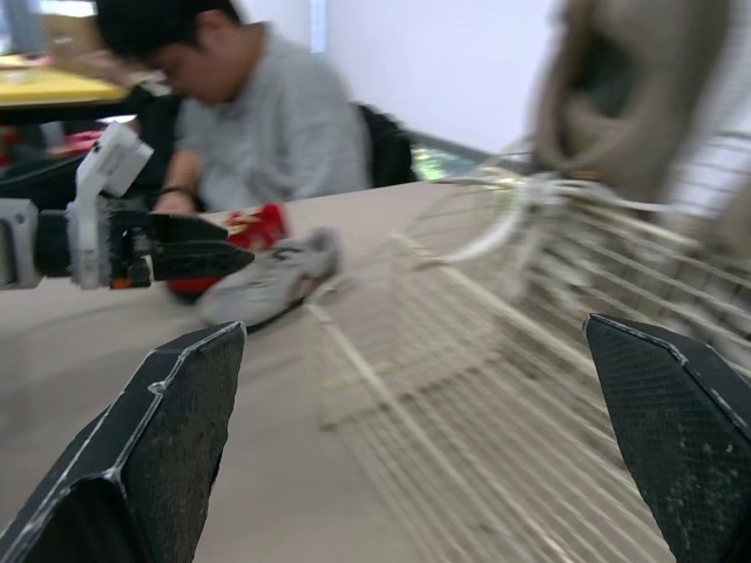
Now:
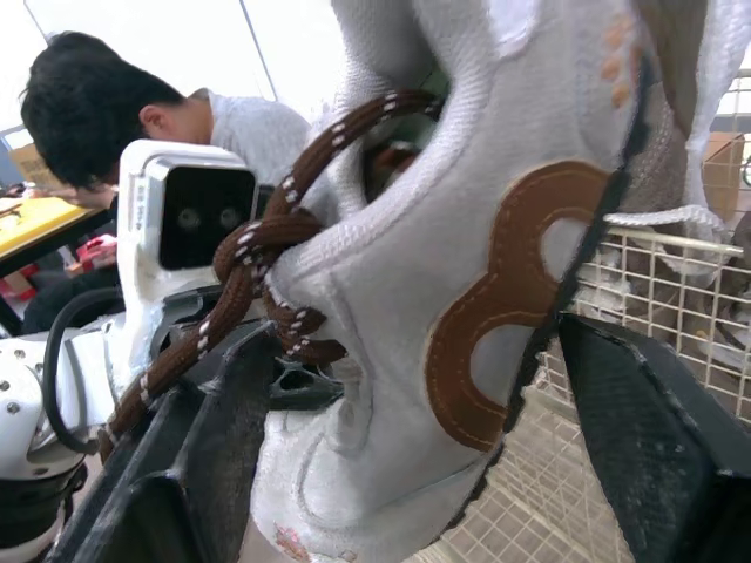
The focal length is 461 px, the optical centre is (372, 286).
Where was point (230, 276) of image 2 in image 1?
moved
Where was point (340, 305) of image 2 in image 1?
moved
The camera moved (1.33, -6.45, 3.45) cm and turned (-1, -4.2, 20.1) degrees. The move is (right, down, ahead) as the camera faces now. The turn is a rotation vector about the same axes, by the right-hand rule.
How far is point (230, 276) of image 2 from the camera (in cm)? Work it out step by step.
In image 1: it moved, so can't triangulate
Depth by eye ≈ 8.2 cm
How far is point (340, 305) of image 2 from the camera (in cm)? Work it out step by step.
In image 1: it moved, so can't triangulate
Depth by eye ≈ 7.8 cm
